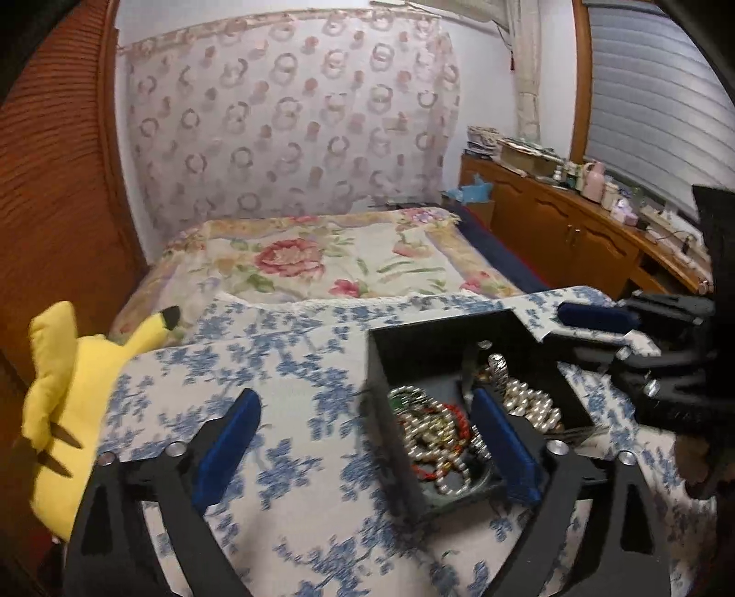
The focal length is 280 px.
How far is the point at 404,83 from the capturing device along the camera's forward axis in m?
1.45

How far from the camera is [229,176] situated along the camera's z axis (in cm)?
156.6

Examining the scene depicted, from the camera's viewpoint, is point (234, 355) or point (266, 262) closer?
point (234, 355)

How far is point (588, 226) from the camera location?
1036 mm

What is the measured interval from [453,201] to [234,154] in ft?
4.90

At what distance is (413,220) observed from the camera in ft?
4.04

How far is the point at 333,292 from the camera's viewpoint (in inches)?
31.71

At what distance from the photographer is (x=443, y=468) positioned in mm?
165

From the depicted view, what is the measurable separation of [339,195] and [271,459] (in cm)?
196.0

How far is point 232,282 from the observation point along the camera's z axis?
2.733ft

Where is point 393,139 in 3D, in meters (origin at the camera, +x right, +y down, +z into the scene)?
(0.186, -1.209, 1.705)

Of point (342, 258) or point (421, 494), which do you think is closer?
point (421, 494)

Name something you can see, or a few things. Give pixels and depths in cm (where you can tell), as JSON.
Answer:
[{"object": "rose-patterned cream cover", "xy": [322, 267], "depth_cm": 92.5}, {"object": "red bead string", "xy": [455, 409]}, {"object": "cluttered wooden sideboard", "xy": [574, 230], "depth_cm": 112.2}]

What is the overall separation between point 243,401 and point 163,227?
218.0 centimetres

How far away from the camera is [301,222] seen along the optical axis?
120.6cm

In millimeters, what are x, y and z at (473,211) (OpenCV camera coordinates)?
(687, -651, 1660)

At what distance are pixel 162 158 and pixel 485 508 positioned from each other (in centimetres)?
219.2

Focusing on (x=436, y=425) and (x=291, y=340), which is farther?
(x=291, y=340)
